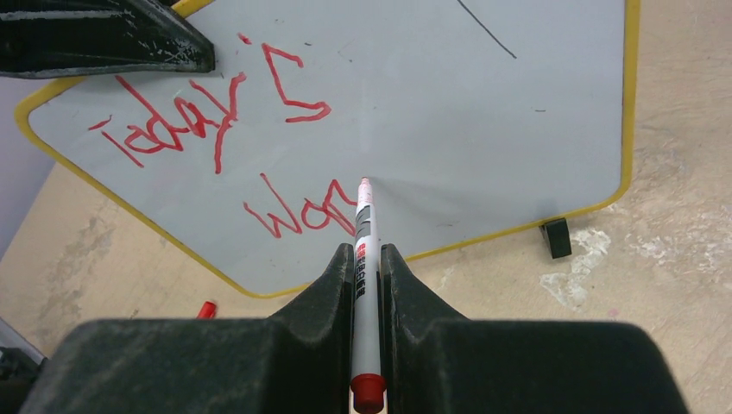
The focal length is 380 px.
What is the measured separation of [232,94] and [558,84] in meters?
0.162

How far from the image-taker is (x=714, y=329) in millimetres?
216

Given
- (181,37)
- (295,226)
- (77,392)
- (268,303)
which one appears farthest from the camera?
(268,303)

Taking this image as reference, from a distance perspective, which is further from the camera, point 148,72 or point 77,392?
point 148,72

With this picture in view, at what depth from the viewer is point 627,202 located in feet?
0.838

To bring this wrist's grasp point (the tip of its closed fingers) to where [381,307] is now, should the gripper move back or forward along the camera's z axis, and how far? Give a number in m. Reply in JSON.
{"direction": "back", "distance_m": 0.034}

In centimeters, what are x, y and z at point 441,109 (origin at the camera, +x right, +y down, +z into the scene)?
(3.5, -5.4, 19.5)

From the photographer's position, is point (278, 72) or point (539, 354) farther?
point (278, 72)

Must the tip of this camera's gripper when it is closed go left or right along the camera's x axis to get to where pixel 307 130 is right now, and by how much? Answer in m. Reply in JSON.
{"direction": "left", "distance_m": 0.034}

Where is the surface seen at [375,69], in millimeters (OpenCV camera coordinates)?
(1, -68, 178)

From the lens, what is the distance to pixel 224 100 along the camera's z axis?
0.188 meters

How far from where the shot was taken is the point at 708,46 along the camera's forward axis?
0.873ft

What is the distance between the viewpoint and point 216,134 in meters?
0.203

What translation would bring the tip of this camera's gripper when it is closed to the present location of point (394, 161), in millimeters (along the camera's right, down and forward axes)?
(14, -56, 71)

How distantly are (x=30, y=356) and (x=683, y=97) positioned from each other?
28.89 inches

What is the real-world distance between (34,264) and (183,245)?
442mm

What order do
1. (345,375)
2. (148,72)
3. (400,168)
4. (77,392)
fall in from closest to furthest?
(77,392) < (345,375) < (148,72) < (400,168)

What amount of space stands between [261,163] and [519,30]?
15.0cm

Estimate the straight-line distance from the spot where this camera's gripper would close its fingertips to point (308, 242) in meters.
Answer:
0.131

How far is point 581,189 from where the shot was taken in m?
0.234

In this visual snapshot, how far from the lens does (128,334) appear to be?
3.3cm

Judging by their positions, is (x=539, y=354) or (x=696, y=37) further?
(x=696, y=37)

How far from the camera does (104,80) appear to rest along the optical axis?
17.9 cm

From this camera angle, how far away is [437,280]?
291 mm

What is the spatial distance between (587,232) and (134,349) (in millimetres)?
284

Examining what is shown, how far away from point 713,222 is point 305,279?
0.282 m

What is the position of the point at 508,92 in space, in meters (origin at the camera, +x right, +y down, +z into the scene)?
(0.068, -0.060, 0.188)
